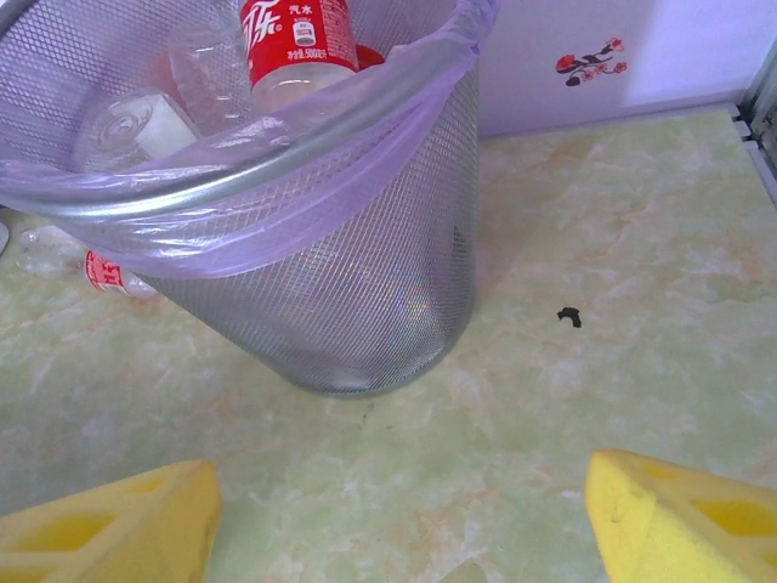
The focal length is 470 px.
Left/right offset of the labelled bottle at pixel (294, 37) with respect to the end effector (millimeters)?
left by 52

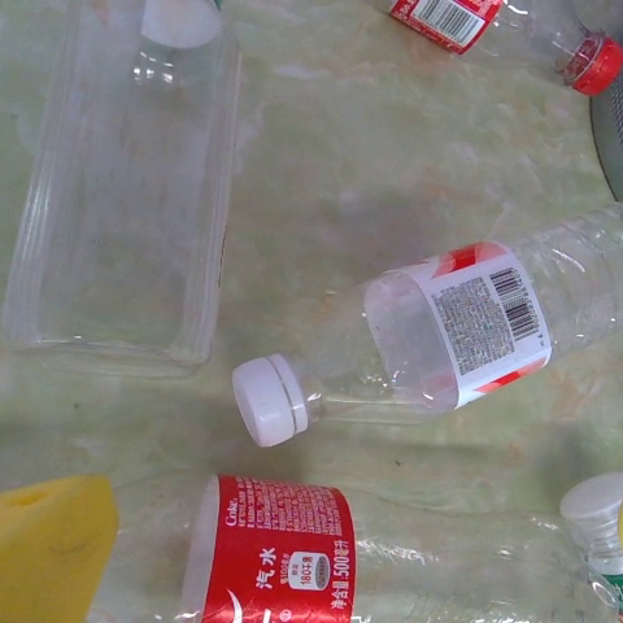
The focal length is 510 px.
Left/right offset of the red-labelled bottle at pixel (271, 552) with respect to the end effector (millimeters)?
left by 29

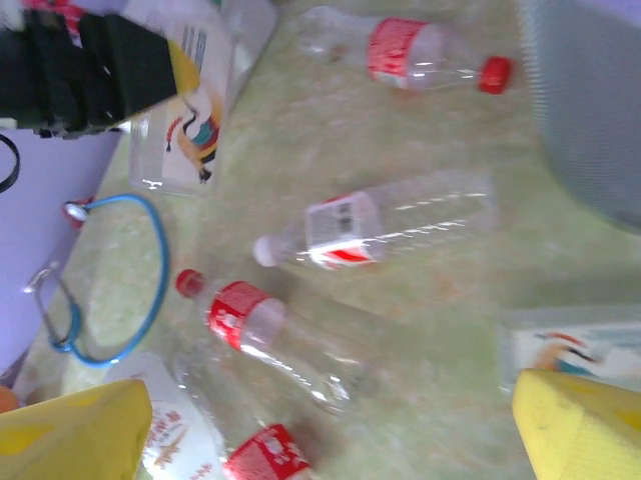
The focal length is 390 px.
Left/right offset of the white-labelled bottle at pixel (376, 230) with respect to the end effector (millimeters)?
right by 45

